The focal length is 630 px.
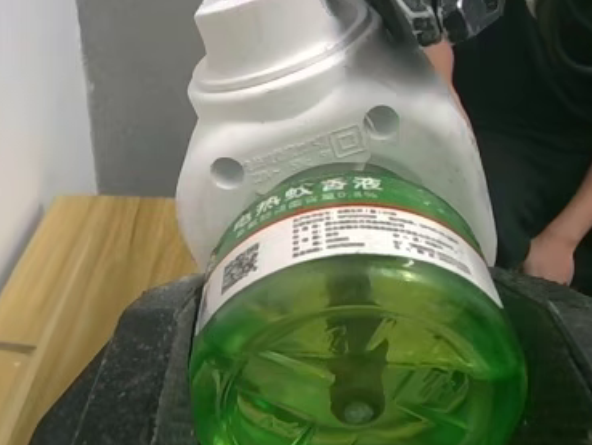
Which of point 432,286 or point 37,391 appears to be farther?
point 37,391

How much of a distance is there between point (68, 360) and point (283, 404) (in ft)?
1.281

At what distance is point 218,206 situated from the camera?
0.346 ft

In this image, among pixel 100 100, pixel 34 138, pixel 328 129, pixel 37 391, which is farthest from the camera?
pixel 100 100

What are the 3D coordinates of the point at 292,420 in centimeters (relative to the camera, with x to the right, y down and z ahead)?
(-0.1, 2.5, 8.0)

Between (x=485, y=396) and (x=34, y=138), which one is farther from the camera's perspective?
(x=34, y=138)

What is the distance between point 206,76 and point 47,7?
1.996 ft

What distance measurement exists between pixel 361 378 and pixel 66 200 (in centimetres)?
58.8

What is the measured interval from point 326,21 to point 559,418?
0.216ft

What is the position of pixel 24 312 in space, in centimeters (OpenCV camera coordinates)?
(-20.5, 6.7, 47.1)

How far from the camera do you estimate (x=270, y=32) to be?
0.321 ft

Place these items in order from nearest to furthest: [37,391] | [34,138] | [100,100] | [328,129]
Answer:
[328,129]
[37,391]
[34,138]
[100,100]

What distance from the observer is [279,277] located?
0.235 feet

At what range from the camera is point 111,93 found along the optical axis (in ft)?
2.515

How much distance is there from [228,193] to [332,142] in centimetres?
1.9

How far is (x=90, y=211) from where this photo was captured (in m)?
0.599

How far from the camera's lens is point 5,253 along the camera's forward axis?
51.7 centimetres

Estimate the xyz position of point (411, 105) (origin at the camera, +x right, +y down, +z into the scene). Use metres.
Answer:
(0.017, -0.018, 0.098)

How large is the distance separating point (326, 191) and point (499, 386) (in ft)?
0.106

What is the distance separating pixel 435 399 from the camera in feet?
0.254

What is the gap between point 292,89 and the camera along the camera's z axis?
0.322ft

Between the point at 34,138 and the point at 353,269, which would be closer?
the point at 353,269

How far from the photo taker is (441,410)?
78 millimetres
